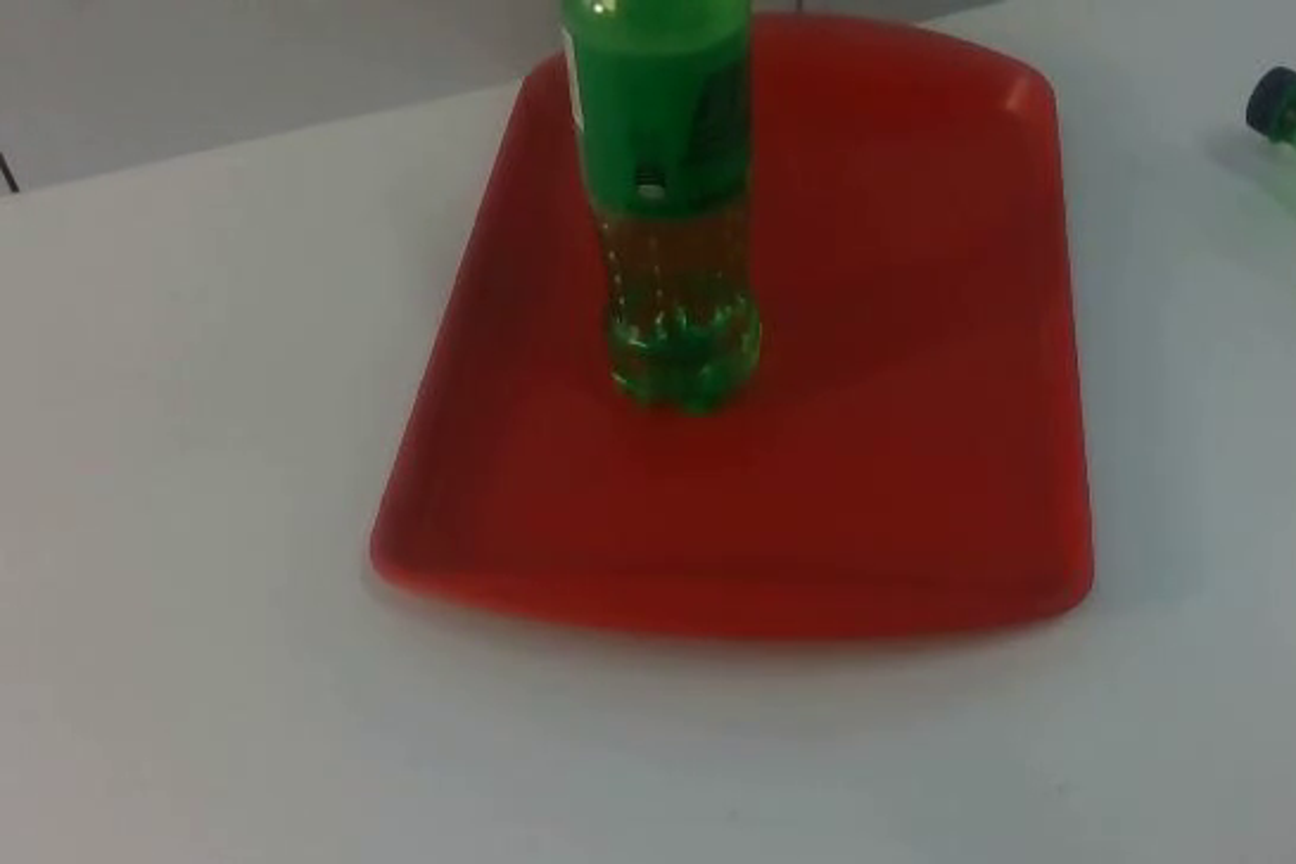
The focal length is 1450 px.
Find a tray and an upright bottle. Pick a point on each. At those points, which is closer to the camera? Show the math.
Tray: at (950, 359), depth: about 59.2 cm
Upright bottle: at (670, 212), depth: about 49.7 cm
Compare the depths: 49.7 < 59.2
Closer: upright bottle
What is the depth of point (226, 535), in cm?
53.7
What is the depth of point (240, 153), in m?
0.70
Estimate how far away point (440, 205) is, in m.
0.67
